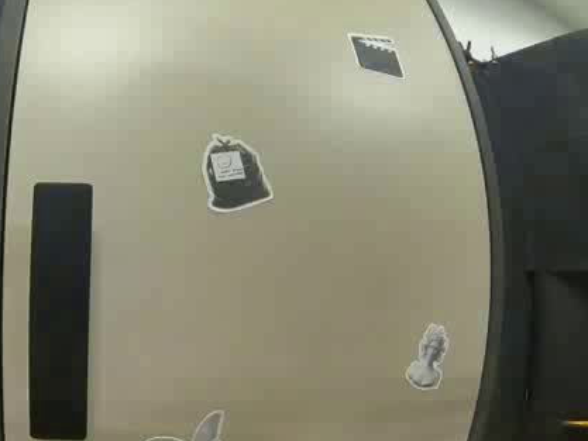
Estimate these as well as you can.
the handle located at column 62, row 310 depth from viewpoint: 205 millimetres
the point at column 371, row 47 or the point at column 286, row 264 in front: The point at column 286, row 264
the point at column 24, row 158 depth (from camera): 214 millimetres
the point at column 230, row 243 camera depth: 249 millimetres
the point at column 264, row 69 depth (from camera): 283 millimetres
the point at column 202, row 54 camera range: 269 millimetres
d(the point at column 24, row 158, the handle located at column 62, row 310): 100 millimetres
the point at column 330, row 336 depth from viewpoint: 263 millimetres
